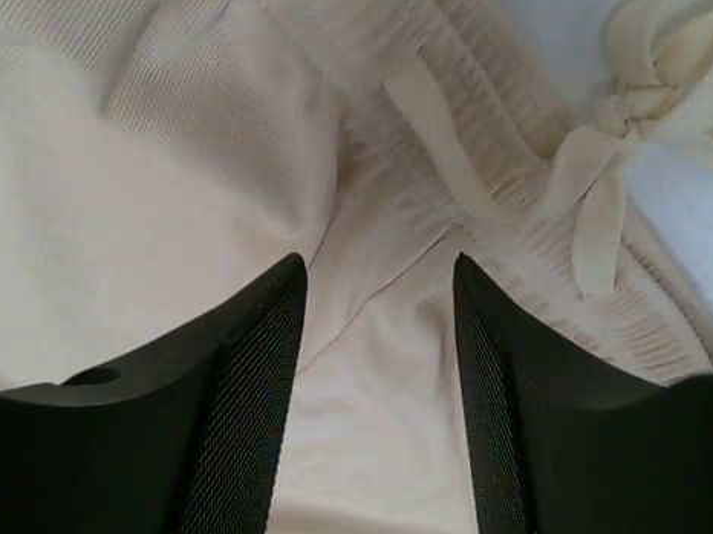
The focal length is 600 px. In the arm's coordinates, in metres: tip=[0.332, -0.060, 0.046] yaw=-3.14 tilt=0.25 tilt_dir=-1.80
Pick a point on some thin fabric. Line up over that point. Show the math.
Thin fabric: at (210, 51)
Where the gripper would land: (375, 181)
Error right in the image: about -0.041 m
Error up in the image: about 0.043 m
Image right, in the arm's axes = (cos(yaw), sin(yaw)) = (cos(-3.14), sin(-3.14)) = (-1.000, -0.002)
Image up, in the arm's axes = (-sin(yaw), cos(yaw)) = (0.002, -1.000)
Move = error right * image right + error up * image up = -0.041 * (-1.000, -0.002) + 0.043 * (0.002, -1.000) = (0.041, -0.043) m
Goal = tip + move = (0.332, -0.060) + (0.041, -0.043) = (0.373, -0.103) m
Length of the move = sqrt(0.041^2 + (-0.043)^2) = 0.059 m
Lined up before the move (within 0.02 m)? 0.059 >= 0.02, so no
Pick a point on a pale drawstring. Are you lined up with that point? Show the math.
Pale drawstring: at (693, 43)
Where the gripper would land: (375, 181)
Error right in the image: about 0.087 m
Error up in the image: about 0.042 m
Image right, in the arm's axes = (cos(yaw), sin(yaw)) = (cos(-3.14), sin(-3.14)) = (-1.000, -0.002)
Image up, in the arm's axes = (-sin(yaw), cos(yaw)) = (0.002, -1.000)
Move = error right * image right + error up * image up = 0.087 * (-1.000, -0.002) + 0.042 * (0.002, -1.000) = (-0.087, -0.042) m
Goal = tip + move = (0.332, -0.060) + (-0.087, -0.042) = (0.245, -0.102) m
Length of the move = sqrt((-0.087)^2 + (-0.042)^2) = 0.097 m
Lined up (within 0.02 m)? 0.097 >= 0.02, so no
